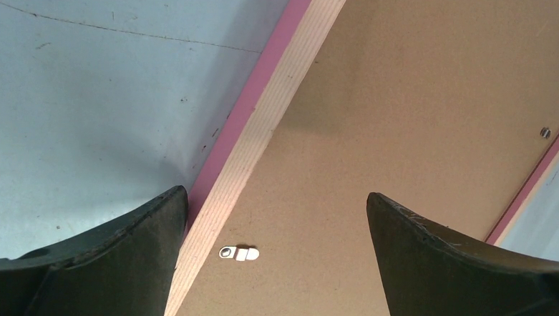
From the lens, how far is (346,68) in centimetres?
16.3

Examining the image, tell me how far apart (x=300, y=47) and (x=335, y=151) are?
6.5cm

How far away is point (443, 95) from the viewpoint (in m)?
0.207

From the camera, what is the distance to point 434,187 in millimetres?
245

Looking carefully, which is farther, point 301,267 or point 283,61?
point 301,267

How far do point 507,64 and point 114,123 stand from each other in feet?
0.878

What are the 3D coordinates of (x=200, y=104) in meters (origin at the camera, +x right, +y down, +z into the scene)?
(-0.036, -0.025, 0.142)

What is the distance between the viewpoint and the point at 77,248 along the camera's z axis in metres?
0.080

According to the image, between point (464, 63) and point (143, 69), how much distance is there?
199mm

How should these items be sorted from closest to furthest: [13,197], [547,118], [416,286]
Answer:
[416,286]
[13,197]
[547,118]

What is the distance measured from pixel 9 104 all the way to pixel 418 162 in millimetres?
229

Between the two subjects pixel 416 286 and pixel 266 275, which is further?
pixel 266 275

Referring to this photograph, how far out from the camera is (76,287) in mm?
67

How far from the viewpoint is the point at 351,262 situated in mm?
235

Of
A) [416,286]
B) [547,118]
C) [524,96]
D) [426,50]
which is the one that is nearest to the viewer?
[416,286]

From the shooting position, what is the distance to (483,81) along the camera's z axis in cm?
22.3

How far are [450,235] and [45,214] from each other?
155 millimetres

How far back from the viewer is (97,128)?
12.6 cm

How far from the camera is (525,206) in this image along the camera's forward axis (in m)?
0.343

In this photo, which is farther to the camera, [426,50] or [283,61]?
[426,50]

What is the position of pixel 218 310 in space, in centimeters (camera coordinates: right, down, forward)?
(-3.8, 9.4, 18.8)

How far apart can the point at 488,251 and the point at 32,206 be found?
163 mm

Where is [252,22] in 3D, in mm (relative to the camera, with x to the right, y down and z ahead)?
(-12, -61, 139)
